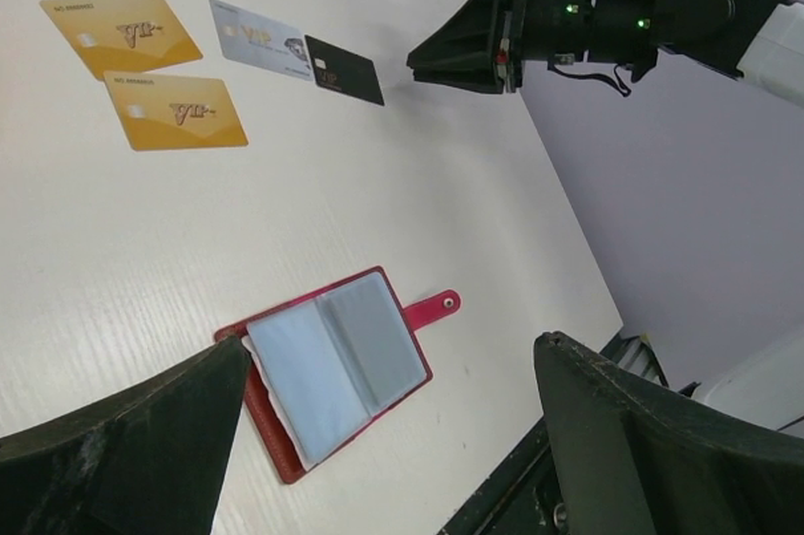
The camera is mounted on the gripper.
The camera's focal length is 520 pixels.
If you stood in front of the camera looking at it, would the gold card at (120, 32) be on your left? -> no
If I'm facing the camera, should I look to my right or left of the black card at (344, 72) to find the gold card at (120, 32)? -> right
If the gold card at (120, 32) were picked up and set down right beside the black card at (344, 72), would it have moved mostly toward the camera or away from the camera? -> away from the camera
